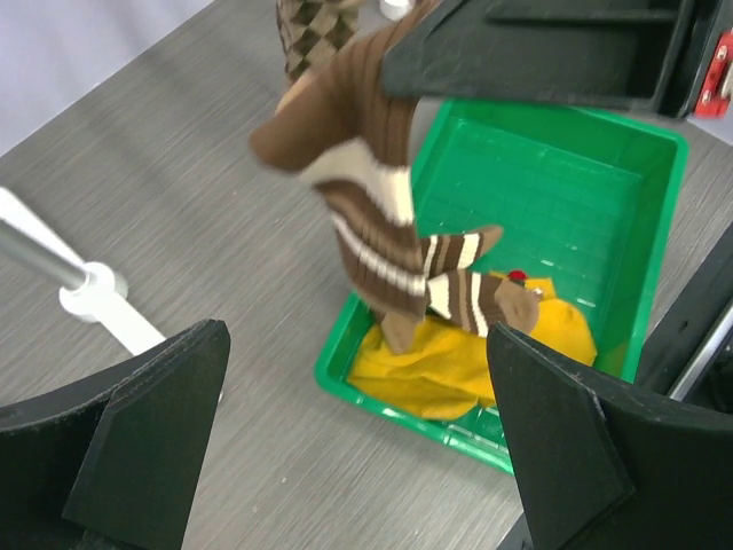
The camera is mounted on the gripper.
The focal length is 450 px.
how about pixel [646, 228], is it farther than 100 centimetres from the camera
True or false?
False
Say the depth of pixel [326, 479].
40.4 centimetres
What is the distance between pixel [554, 96] and pixel [353, 394], measured point to point?
29.0 centimetres
the camera and pixel [384, 80] less than 7.8 centimetres apart? True or false?
False
What's the z-distance of pixel [554, 96] from the camera?
13.0 centimetres
Which has the larger depth value, pixel [407, 347] or pixel [556, 205]?
Pixel [556, 205]
